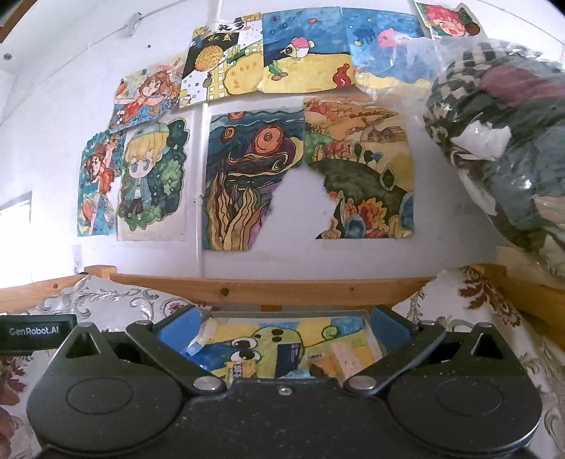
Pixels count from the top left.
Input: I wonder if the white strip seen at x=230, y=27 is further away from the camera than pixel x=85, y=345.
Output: yes
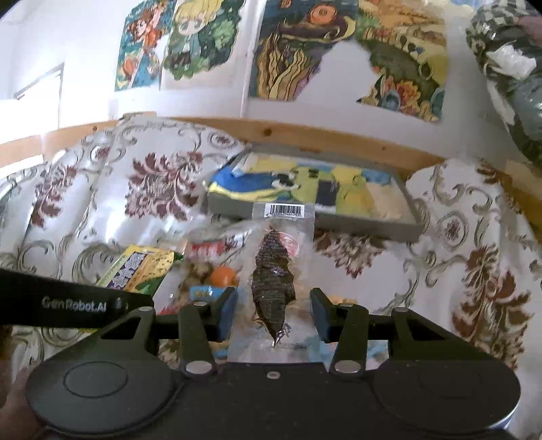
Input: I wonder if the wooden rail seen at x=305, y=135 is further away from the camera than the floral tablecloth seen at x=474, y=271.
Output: yes
